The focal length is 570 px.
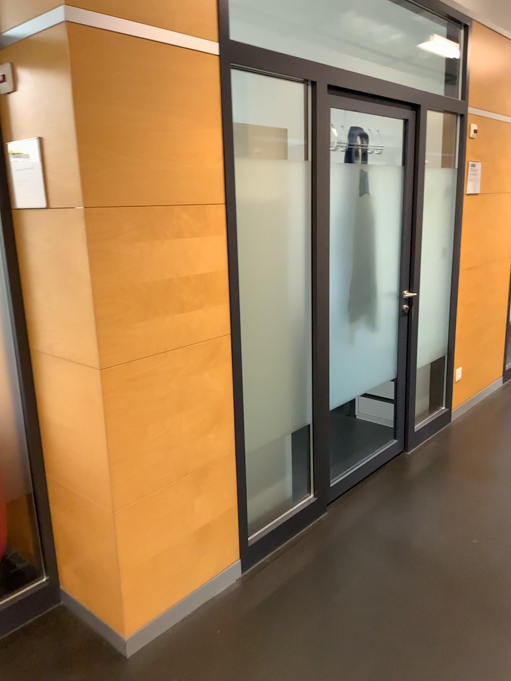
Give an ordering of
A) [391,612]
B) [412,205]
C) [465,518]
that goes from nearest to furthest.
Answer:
[391,612] → [465,518] → [412,205]

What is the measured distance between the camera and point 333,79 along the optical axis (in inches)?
99.8

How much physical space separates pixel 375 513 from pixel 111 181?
82.7 inches

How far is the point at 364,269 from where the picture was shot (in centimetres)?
312

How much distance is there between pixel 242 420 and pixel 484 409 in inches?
101

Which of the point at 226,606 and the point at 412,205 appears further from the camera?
the point at 412,205

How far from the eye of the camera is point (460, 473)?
3.28 metres

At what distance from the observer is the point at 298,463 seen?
11.0 feet

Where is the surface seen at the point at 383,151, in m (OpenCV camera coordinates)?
(0.98, -1.39, 4.32)

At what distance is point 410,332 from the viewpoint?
136 inches

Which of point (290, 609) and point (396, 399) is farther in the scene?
point (396, 399)

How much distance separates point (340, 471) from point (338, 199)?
1.54 metres

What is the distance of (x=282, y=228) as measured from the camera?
8.20ft

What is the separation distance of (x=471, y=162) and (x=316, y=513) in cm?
248

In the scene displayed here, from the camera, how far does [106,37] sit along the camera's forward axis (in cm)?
165

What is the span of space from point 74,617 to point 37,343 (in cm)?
112

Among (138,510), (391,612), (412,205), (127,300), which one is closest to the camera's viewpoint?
(127,300)

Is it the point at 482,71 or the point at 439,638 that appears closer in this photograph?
the point at 439,638

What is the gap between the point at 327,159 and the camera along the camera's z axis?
2814mm

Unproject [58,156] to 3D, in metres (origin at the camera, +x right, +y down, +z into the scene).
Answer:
(-0.61, -0.55, 1.76)

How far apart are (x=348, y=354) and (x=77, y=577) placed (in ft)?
5.64

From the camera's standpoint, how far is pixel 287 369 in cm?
261

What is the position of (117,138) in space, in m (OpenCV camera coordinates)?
(-0.42, -0.60, 1.73)
